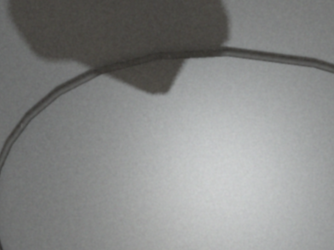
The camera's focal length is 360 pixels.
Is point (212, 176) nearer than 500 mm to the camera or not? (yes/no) Yes
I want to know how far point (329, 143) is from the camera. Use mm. 227 mm
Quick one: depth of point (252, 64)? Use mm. 214 mm
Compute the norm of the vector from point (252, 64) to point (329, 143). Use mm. 73 mm
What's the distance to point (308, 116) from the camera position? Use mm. 222 mm
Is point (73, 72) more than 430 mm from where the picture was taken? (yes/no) No
